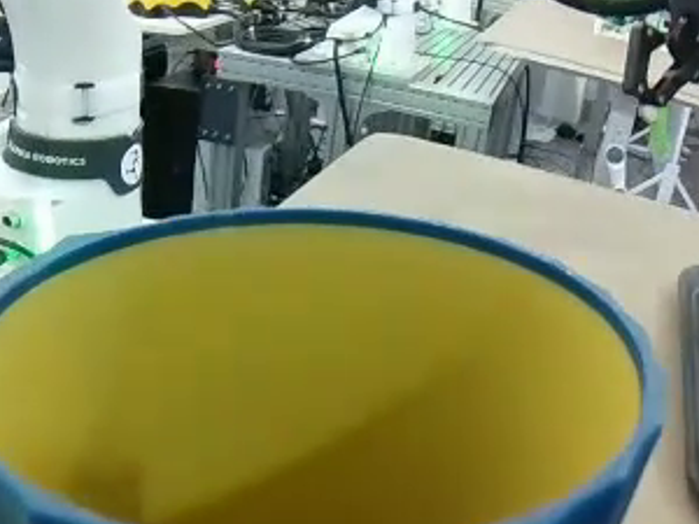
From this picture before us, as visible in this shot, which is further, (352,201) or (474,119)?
(474,119)

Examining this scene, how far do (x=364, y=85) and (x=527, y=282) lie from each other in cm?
161.2

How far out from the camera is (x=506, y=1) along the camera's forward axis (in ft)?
10.301

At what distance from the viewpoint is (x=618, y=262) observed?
0.643 meters

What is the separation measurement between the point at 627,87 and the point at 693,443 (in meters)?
0.336

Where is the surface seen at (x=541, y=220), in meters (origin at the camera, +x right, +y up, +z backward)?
(0.161, 0.037, -0.696)

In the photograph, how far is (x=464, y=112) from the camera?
64.70 inches

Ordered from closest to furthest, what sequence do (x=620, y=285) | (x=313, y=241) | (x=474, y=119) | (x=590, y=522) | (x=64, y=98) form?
1. (x=590, y=522)
2. (x=313, y=241)
3. (x=620, y=285)
4. (x=64, y=98)
5. (x=474, y=119)

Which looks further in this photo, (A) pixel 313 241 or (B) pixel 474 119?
(B) pixel 474 119

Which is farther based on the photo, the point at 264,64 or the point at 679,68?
the point at 264,64

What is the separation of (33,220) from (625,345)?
26.47 inches

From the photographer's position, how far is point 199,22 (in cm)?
181.5

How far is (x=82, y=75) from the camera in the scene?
0.656 m

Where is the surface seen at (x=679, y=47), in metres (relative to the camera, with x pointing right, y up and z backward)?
(0.264, 0.177, -0.632)

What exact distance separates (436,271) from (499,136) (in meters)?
1.786

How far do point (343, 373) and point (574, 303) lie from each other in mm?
38

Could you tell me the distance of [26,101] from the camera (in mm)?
676

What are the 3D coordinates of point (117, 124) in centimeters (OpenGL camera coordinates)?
(-19.4, 11.9, -69.1)

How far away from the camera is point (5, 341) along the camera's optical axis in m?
0.094

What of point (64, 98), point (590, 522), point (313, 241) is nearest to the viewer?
point (590, 522)

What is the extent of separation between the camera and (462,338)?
0.391ft

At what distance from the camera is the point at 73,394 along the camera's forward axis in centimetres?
10.7

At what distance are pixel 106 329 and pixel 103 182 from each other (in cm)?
62.3
